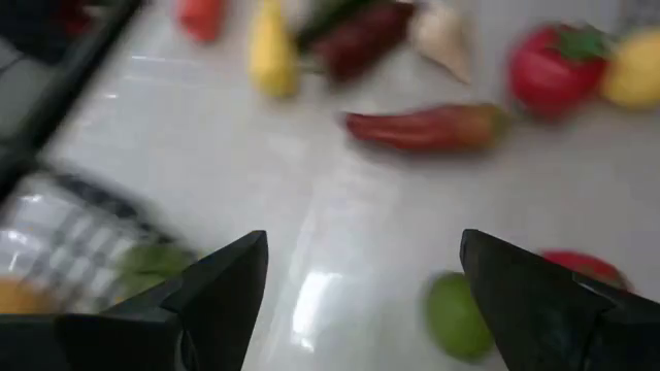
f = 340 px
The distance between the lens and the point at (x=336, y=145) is 29.7 cm.
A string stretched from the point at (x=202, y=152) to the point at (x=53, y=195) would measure 15.3 cm.
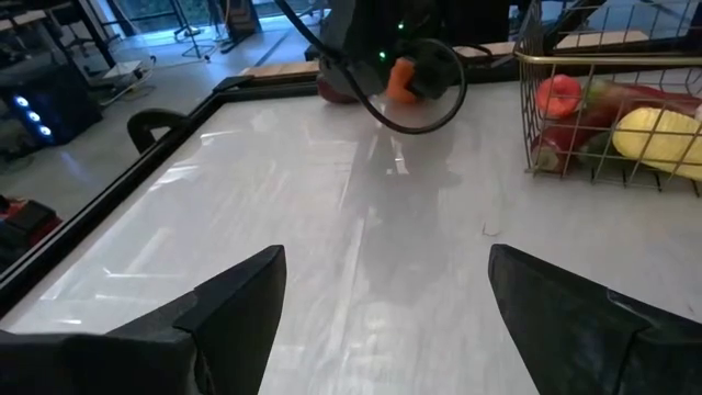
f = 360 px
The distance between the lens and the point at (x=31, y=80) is 253.4 cm.
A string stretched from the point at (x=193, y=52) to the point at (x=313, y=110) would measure 427.6 cm.
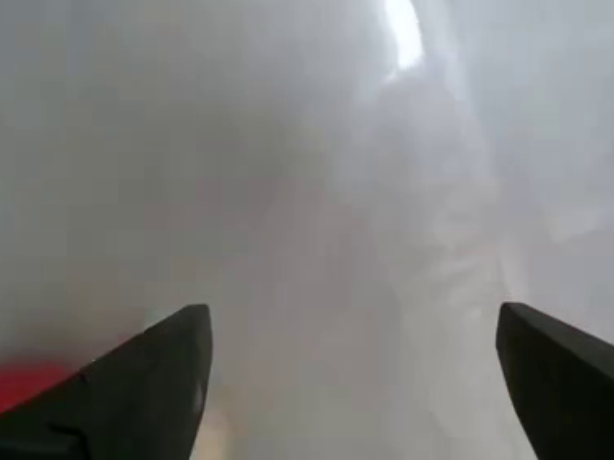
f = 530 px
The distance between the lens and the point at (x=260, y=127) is 19.3 cm.
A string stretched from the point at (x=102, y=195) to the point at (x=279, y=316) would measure 8.2 cm.
